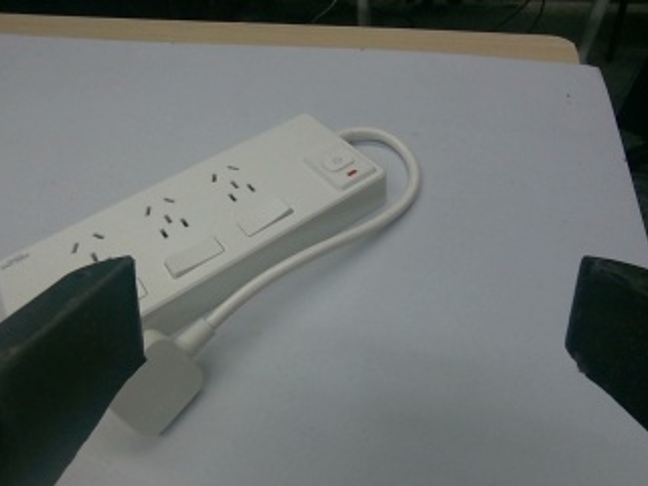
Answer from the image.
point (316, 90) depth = 14.7 inches
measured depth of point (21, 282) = 8.9 inches
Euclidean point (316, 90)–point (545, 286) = 9.4 inches
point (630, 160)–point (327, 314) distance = 48.9 inches
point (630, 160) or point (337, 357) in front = point (337, 357)
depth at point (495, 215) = 10.6 inches
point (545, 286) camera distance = 9.3 inches
